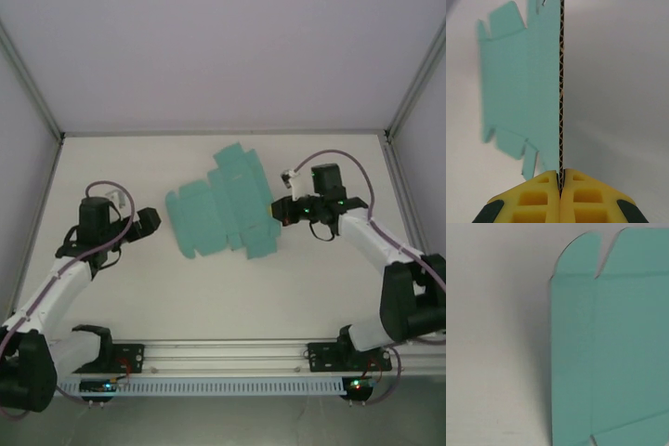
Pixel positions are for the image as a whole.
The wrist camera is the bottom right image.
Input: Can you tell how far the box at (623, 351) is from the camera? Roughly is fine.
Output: 9 inches
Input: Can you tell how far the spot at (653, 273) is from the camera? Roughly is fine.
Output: 9 inches
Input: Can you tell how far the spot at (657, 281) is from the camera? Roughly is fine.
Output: 9 inches
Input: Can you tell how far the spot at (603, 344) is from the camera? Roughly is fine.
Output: 9 inches
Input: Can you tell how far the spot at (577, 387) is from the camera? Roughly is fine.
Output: 9 inches
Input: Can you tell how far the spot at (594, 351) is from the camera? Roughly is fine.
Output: 9 inches
